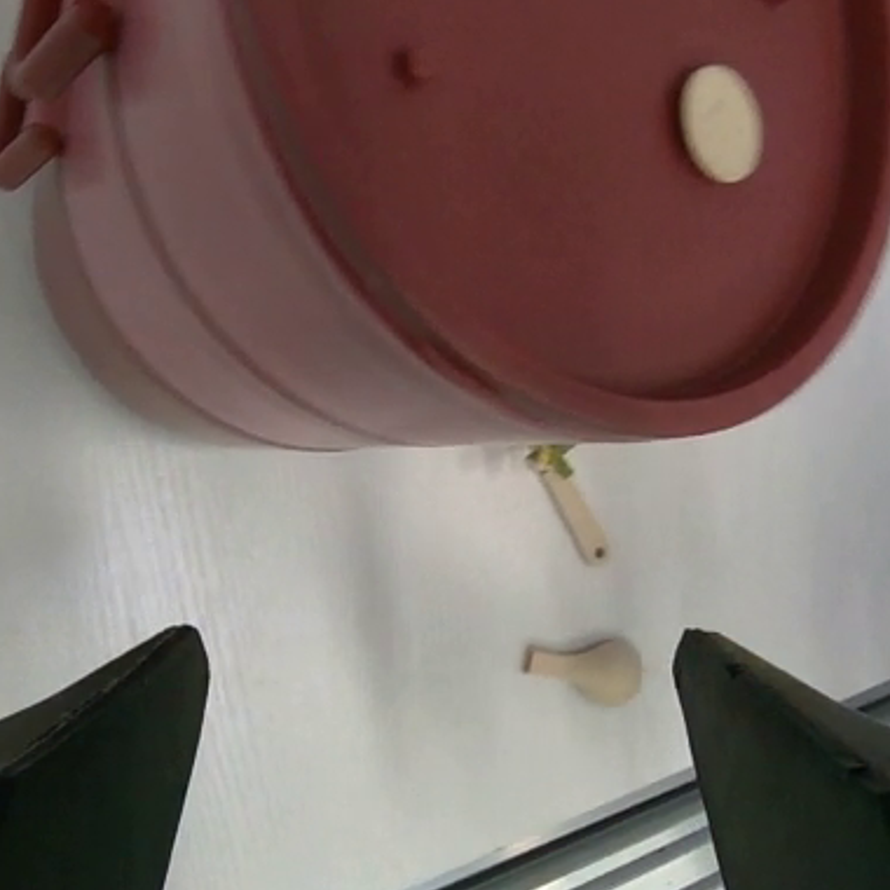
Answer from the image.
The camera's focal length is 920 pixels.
[request] Would the hand remain short of the arched handle at x=62, y=38 following a 19 centimetres forward move along its axis? True or false?
[reply] false
[request] Operator check: the arched handle at x=62, y=38 left or right of TCP?
[reply] left
[request] Tell me whether the red disc lid at x=638, y=244 is left or right of the end effector.
[reply] right
